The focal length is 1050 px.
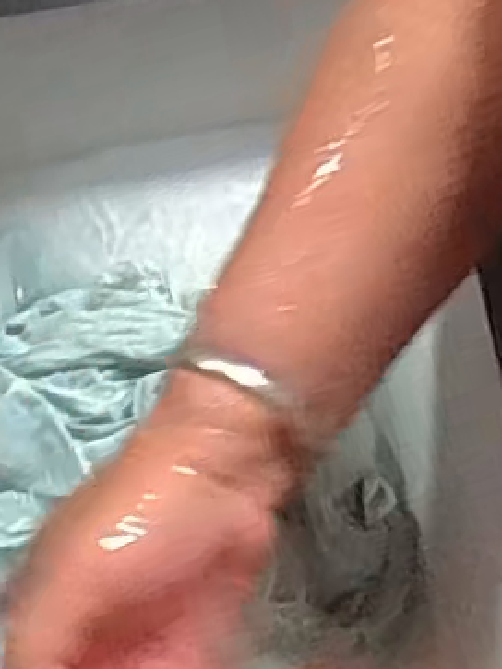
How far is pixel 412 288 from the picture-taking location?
382 millimetres

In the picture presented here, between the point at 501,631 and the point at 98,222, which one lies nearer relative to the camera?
the point at 501,631

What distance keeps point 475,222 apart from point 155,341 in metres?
0.202

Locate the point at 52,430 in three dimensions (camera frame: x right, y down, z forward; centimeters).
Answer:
(-10.1, 4.9, 52.8)

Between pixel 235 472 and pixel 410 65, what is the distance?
0.502 ft

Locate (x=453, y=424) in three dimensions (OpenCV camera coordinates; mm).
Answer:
(100, 45, 524)

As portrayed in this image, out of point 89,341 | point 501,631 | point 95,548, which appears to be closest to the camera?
point 95,548

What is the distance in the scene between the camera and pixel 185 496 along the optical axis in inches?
14.01

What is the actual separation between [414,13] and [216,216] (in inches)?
9.13

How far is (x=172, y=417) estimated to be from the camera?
369 millimetres

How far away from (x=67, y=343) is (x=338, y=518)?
16.4 centimetres

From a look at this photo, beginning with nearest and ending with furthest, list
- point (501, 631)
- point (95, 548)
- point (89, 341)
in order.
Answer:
point (95, 548), point (501, 631), point (89, 341)

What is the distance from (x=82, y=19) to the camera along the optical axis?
0.510 metres

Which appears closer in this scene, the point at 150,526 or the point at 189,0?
the point at 150,526

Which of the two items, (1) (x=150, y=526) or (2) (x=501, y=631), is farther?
(2) (x=501, y=631)

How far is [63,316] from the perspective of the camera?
1.795ft

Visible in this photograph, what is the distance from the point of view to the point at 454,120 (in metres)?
0.365

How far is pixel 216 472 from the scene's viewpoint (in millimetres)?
361

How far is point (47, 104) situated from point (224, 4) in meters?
0.111

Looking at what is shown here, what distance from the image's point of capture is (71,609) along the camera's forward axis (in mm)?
329

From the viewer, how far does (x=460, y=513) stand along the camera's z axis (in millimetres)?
515

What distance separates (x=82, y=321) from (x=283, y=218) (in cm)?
19.9

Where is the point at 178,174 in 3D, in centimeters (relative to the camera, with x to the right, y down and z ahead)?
(-4.0, -8.8, 58.0)
